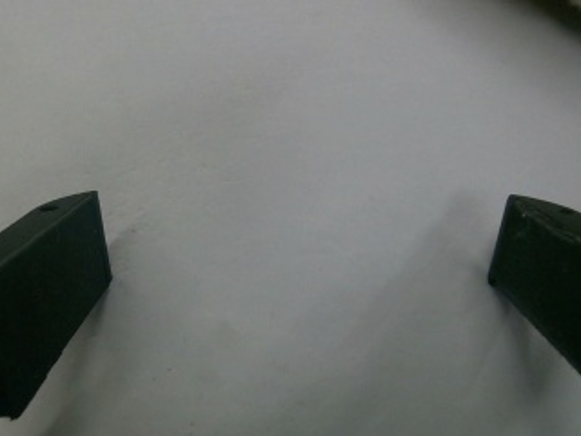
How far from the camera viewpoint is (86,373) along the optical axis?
0.09 m

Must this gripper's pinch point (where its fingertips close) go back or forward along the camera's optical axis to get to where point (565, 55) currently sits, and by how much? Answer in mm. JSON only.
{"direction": "forward", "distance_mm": 25}

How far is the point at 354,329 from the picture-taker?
9.3cm

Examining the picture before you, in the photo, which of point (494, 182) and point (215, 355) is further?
point (494, 182)

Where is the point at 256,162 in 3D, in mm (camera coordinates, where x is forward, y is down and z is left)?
(111, -16, 10)

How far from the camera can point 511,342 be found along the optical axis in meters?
0.09

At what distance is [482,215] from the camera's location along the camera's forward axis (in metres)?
0.11

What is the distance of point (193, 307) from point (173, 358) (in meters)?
0.01

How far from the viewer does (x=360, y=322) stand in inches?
3.71

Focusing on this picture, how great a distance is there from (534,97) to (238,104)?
9.4cm

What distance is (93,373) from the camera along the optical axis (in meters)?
0.09

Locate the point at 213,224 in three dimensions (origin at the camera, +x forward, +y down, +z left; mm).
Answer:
(102, 2, 20)

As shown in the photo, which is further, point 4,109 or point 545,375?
point 4,109

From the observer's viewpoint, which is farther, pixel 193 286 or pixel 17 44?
pixel 17 44

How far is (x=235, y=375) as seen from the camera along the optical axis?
0.287ft

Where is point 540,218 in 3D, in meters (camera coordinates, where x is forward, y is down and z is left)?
(0.075, 0.000, -0.047)

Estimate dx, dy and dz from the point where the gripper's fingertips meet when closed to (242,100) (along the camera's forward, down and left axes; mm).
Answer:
(8, -38, 20)

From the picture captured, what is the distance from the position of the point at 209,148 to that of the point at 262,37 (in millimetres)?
47

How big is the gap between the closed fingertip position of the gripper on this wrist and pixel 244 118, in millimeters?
37

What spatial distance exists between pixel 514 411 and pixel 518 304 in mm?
26

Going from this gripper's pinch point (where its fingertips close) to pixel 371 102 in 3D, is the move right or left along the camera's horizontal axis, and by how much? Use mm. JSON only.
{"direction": "right", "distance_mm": 20}

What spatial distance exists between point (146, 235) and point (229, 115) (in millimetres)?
43

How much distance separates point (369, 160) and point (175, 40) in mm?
75

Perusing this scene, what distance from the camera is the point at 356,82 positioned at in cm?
12.5

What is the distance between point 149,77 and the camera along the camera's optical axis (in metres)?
0.12
